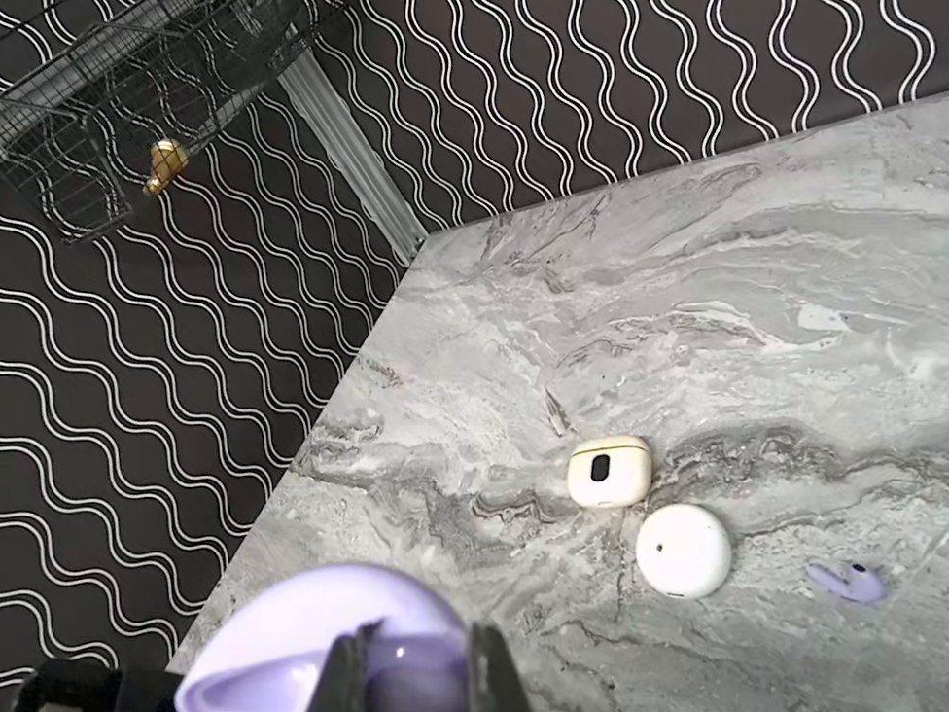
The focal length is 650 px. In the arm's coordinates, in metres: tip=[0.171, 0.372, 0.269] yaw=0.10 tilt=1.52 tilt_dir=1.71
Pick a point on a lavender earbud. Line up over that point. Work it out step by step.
Lavender earbud: pixel (859, 588)
Going straight down, the gripper lands at: (406, 670)
Offset right in the image ≈ 0.084 m
Offset up in the image ≈ 0.137 m
Image right, in the arm's axes = (cos(yaw), sin(yaw)) = (cos(0.10), sin(0.10)) = (0.995, 0.100)
Image up, in the arm's axes = (-sin(yaw), cos(yaw)) = (-0.100, 0.995)
Move = offset right · image right + offset up · image up = 0.084 · (0.995, 0.100) + 0.137 · (-0.100, 0.995) = (0.070, 0.145) m
New position = tip + move = (0.171, 0.372) + (0.070, 0.145) = (0.241, 0.517) m
Length of the move = √(0.070² + 0.145²) = 0.161 m
Lined up to begin with (within 0.02 m)? 0.161 ≥ 0.02, so no
